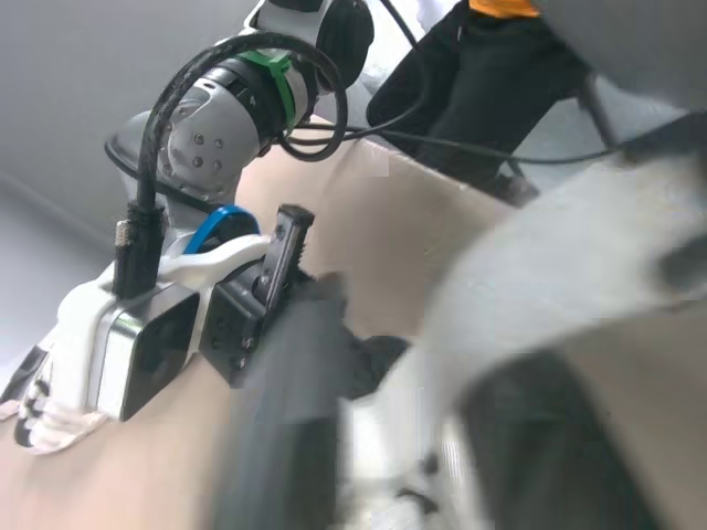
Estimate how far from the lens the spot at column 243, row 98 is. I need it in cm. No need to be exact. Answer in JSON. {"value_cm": 25}
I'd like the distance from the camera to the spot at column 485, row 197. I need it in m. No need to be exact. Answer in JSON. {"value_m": 0.24}
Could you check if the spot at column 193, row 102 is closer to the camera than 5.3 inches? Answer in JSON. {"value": false}
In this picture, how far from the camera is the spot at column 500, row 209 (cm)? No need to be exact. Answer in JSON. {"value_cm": 23}
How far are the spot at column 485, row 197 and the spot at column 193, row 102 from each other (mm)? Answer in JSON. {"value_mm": 166}
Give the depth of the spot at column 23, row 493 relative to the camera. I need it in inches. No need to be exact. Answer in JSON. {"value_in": 18}
